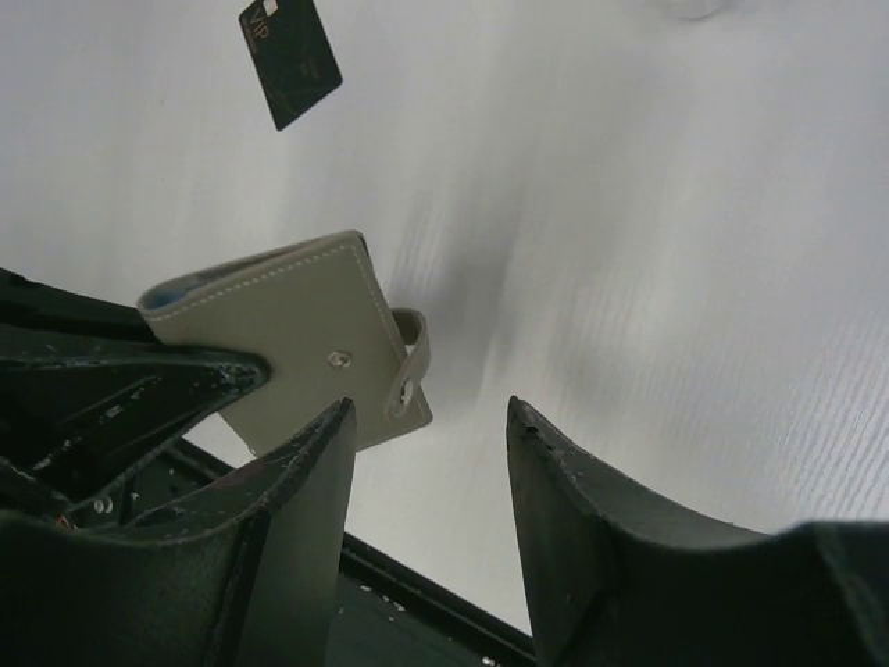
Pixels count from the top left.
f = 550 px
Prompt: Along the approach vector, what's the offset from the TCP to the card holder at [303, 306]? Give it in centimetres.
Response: 4.8 centimetres

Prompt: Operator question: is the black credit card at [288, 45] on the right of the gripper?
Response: Nope

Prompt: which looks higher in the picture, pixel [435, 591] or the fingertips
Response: The fingertips

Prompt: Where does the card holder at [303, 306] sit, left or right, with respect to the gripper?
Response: Left

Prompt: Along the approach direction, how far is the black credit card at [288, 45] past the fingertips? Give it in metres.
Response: 0.264 metres

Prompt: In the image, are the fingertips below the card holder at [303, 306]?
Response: Yep

